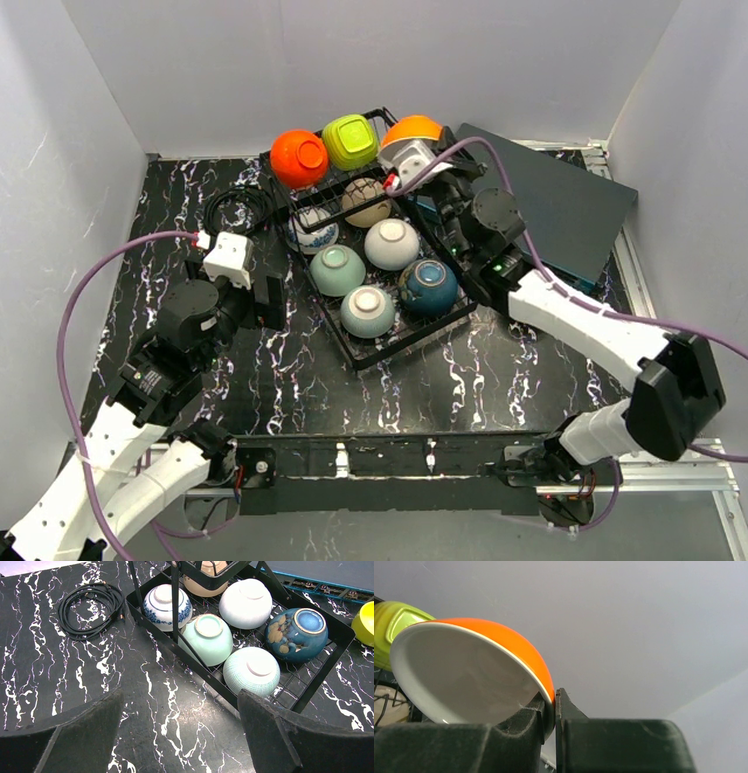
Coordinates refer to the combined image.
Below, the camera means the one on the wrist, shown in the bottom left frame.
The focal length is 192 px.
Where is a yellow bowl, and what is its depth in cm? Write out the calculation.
Position in the image: (363, 622)
Edges: (362, 605), (362, 643)
Apparent span = 643 − 605 = 38 px
Actual span ≈ 8.5 cm
Depth = focal length × actual span ÷ apparent span = 192 × 8.5 ÷ 38 = 42.9 cm
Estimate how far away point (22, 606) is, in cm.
48.4
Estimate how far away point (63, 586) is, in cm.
51.2
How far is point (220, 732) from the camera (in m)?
0.372
